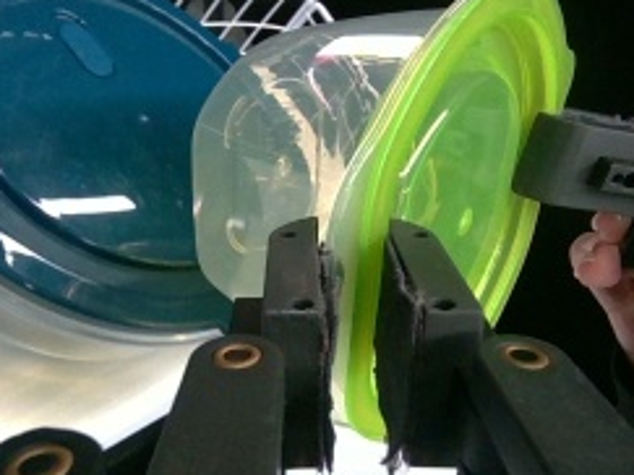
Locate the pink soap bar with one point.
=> No pink soap bar in view, so I can't say.
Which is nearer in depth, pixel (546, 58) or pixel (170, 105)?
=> pixel (546, 58)
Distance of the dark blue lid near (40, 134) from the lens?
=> roughly 160 millimetres
